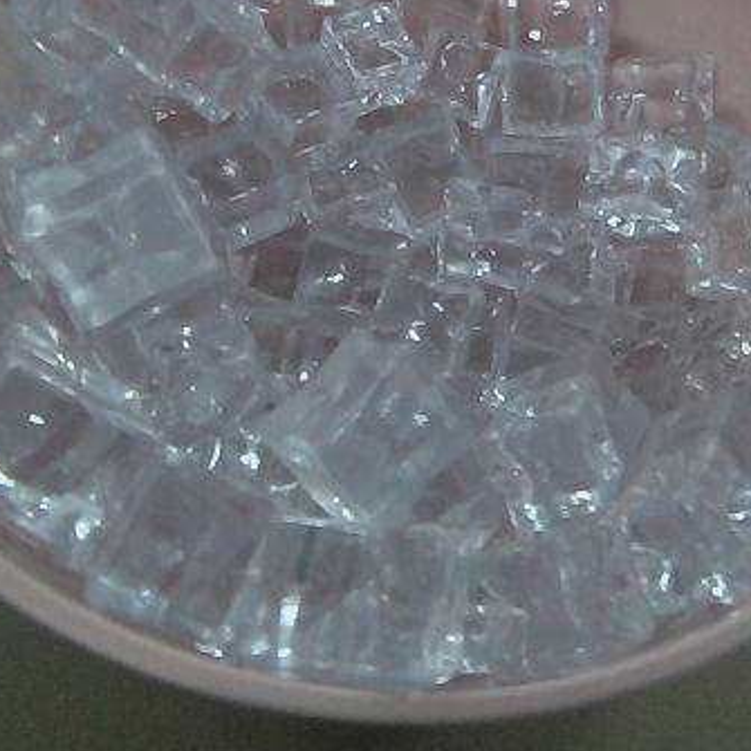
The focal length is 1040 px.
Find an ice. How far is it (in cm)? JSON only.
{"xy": [106, 225], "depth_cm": 17.1}
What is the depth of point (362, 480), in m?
0.163
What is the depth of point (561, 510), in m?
0.169
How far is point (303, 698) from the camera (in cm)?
12.7
